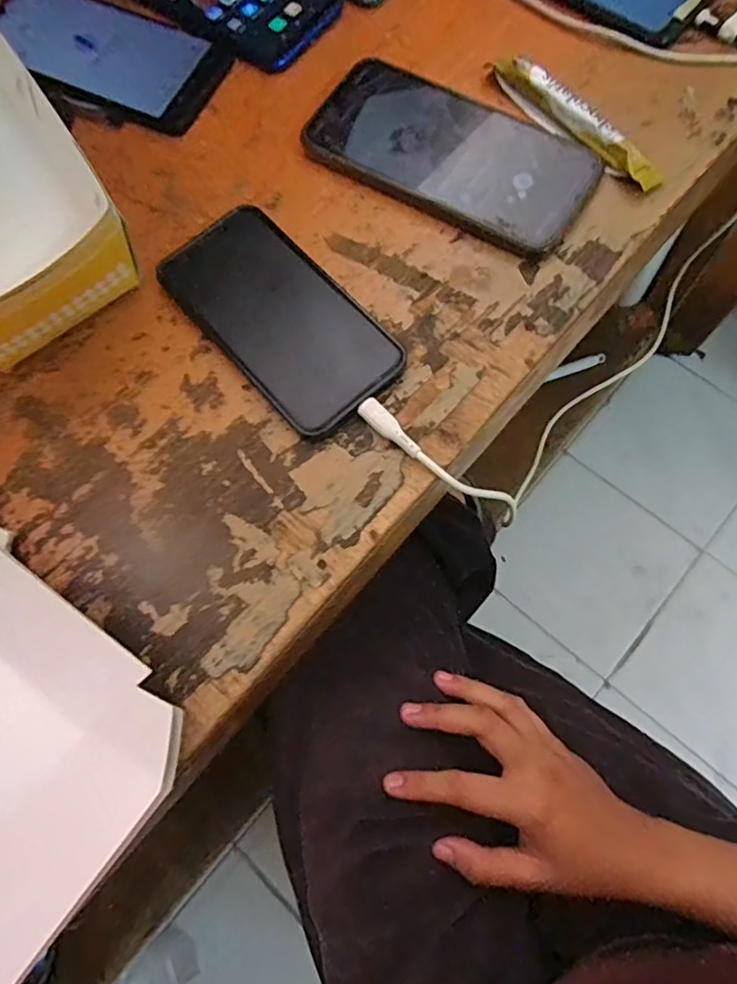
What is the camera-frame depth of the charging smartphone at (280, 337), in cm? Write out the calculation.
Opposite edges: (201, 233), (362, 403)
Real size across the view ≈ 12.9 cm
Apparent size = √((362 − 201)² + (403 − 233)²) = 234 px
Focal length ≈ 590 px
Distance = focal length × real size / apparent size = 590 × 12.9 / 234 = 32.5 cm
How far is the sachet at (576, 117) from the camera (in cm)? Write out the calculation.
Opposite edges: (499, 62), (654, 189)
Real size across the view ≈ 11.9 cm
Apparent size = √((654 − 499)² + (189 − 62)²) = 200 px
Distance = focal length × real size / apparent size = 590 × 11.9 / 200 = 35.1 cm
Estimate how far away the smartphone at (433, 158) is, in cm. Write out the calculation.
Opposite edges: (325, 99), (579, 215)
Real size across the view ≈ 16.7 cm
Apparent size = √((579 − 325)² + (215 − 99)²) = 279 px
Distance = focal length × real size / apparent size = 590 × 16.7 / 279 = 35.3 cm
